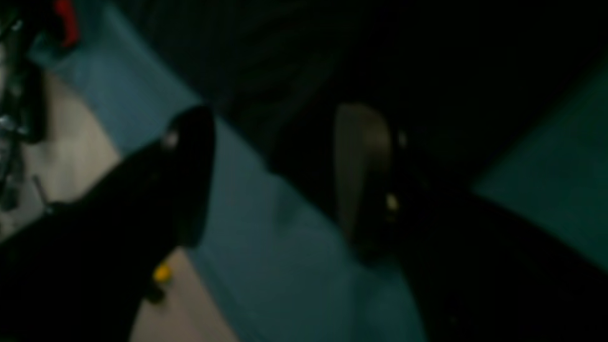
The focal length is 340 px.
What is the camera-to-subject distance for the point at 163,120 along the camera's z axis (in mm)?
307

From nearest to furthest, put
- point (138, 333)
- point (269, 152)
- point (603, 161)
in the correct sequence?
point (603, 161) → point (269, 152) → point (138, 333)

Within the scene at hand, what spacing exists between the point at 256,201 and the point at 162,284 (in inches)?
7.33

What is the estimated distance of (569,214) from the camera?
14.5 centimetres

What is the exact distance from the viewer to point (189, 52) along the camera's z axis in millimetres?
264

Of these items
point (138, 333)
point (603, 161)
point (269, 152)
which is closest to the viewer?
point (603, 161)

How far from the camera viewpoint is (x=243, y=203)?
26.0 centimetres

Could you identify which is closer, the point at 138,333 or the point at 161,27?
the point at 161,27

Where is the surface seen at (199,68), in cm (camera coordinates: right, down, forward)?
(-8.4, -8.2, 26.2)

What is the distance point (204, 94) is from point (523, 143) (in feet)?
0.70

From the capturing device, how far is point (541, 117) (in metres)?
0.14

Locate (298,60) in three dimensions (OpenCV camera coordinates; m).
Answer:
(-0.004, -0.068, 0.205)

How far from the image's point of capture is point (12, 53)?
0.45 m

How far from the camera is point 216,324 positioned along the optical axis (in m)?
0.31

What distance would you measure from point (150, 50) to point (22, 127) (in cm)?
33.8

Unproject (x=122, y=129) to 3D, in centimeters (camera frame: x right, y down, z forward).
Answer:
(-19.4, -4.5, 34.9)

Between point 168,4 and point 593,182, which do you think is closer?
point 593,182

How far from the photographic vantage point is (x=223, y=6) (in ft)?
0.77

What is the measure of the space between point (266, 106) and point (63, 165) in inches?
15.77

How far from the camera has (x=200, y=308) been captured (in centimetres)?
32.2

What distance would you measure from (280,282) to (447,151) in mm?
151

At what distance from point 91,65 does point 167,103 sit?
152 mm

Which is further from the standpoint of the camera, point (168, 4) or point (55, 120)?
point (55, 120)
